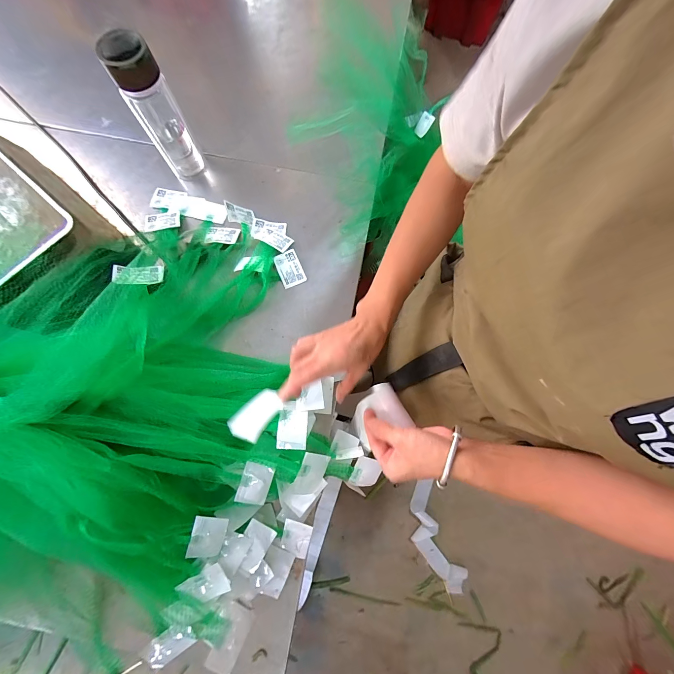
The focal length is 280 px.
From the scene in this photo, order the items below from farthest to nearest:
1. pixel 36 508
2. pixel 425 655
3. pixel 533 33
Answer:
pixel 425 655, pixel 36 508, pixel 533 33

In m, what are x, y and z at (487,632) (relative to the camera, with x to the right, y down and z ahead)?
(0.556, 1.090, 1.051)

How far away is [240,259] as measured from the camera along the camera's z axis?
50.4 cm

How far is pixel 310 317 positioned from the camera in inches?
19.65

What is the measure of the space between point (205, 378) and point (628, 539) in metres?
0.47

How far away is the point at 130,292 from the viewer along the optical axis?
39.3 centimetres

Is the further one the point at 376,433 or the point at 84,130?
the point at 84,130

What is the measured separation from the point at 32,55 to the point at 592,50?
969 millimetres

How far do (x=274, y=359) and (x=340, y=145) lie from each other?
0.42 m

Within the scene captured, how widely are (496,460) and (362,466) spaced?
19.9cm

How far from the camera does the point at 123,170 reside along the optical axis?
54.9cm

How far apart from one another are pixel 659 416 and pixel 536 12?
25.0 centimetres

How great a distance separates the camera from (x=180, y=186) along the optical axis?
1.816 ft

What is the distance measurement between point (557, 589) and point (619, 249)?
1561 millimetres

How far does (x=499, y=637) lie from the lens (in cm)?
104.1

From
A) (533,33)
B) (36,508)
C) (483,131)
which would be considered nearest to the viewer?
(533,33)

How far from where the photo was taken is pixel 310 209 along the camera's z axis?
54.5 centimetres

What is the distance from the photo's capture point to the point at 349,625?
3.533ft

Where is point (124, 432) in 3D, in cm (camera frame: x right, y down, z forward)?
(-26.2, 11.8, 35.0)

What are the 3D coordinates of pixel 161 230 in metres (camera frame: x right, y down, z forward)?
(-0.318, -0.193, 0.516)

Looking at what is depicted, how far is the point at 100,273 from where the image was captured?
405mm

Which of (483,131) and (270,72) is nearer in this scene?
(483,131)

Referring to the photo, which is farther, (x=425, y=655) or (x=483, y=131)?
(x=425, y=655)
